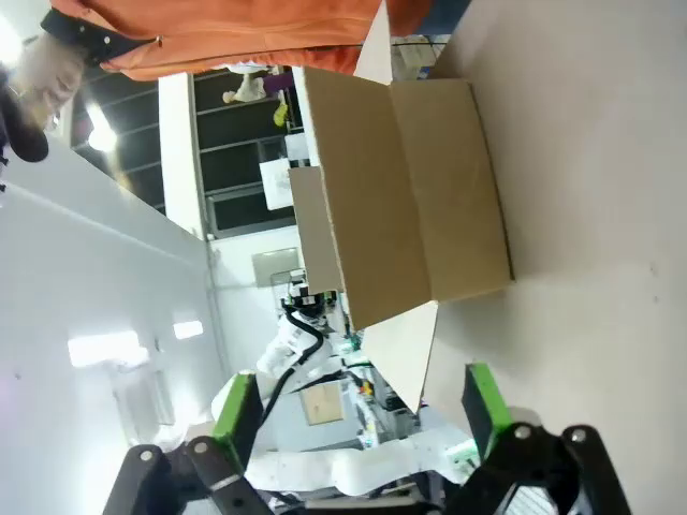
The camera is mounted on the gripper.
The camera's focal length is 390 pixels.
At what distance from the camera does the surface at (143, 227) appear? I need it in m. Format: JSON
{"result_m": 3.461}
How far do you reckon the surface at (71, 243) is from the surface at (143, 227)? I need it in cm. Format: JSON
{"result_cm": 121.6}
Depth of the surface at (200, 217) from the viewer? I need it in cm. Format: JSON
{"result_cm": 536.1}
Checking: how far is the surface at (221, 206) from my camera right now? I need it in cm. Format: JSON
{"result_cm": 551.1}
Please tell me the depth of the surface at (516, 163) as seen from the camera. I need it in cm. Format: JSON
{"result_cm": 37.0}
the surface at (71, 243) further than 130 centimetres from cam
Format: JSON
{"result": true}
